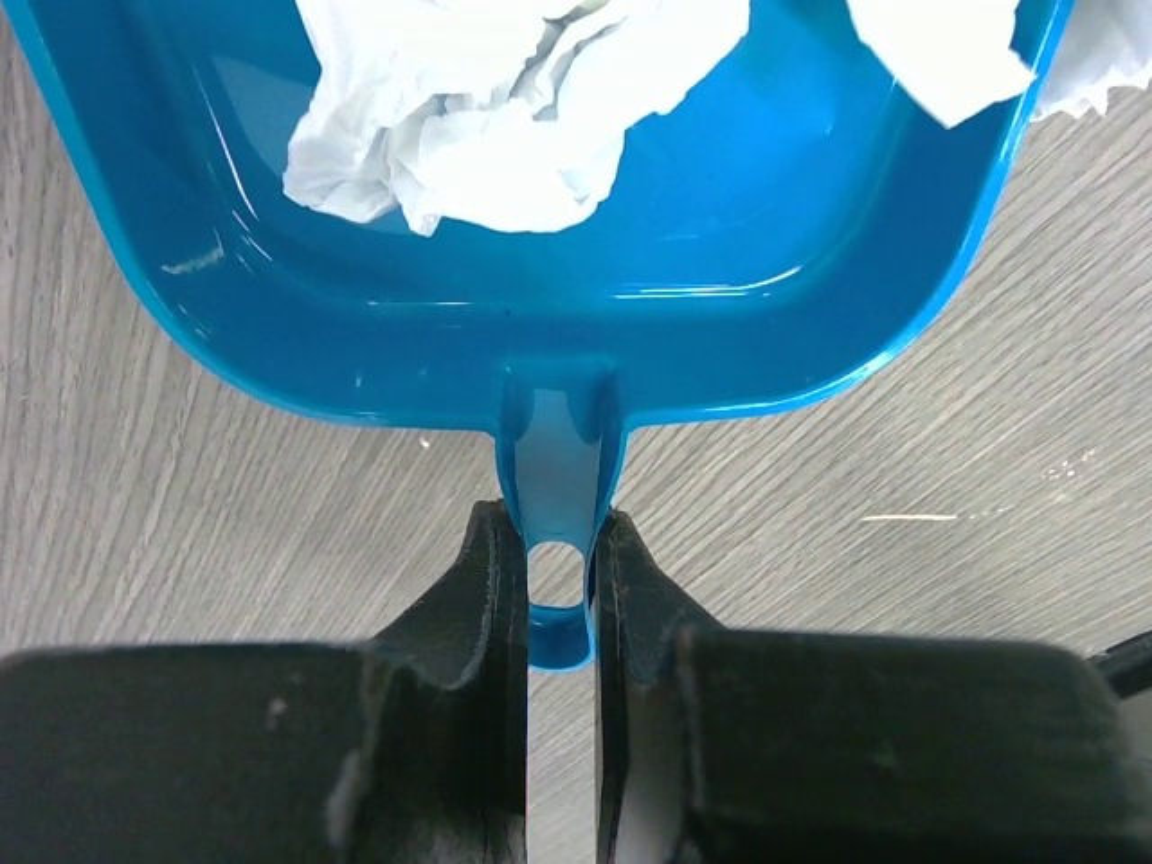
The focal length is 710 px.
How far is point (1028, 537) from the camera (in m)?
0.19
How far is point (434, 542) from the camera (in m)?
0.19
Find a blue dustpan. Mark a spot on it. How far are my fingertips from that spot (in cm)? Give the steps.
Where the fingertips would meet: pixel (561, 522), depth ~ 14.9 cm
Blue dustpan: pixel (789, 224), depth ~ 11.6 cm
Forward = object depth - fingertip depth = 11.6 - 14.9 = -3.3 cm
Right of the fingertips ~ 3.8 cm
Down from the fingertips ~ -5.3 cm
Total distance = sqrt(forward**2 + right**2 + down**2) = sqrt((-3.3)**2 + 3.8**2 + (-5.3)**2) = 7.3 cm
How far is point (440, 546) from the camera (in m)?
0.19
